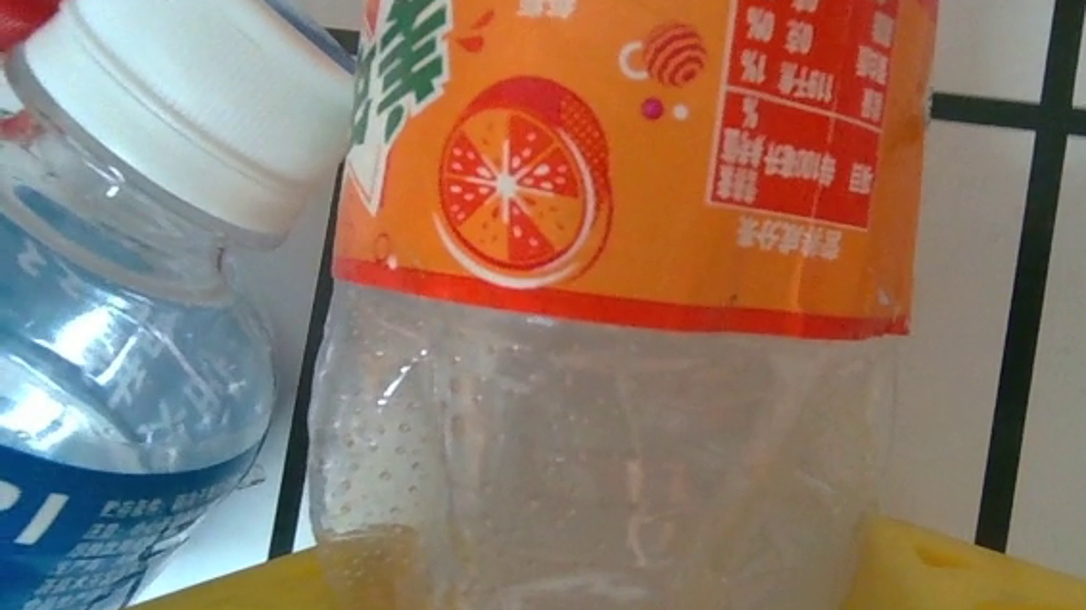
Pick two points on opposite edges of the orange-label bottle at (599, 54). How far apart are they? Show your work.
Actual span ~ 5.3 cm
Opposite edges: (366, 32), (927, 87)
Span in the image = sqrt((927 - 366)**2 + (87 - 32)**2) = 564 px
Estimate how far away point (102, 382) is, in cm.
7.4
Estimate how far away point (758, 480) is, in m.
0.074
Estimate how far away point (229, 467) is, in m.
0.089
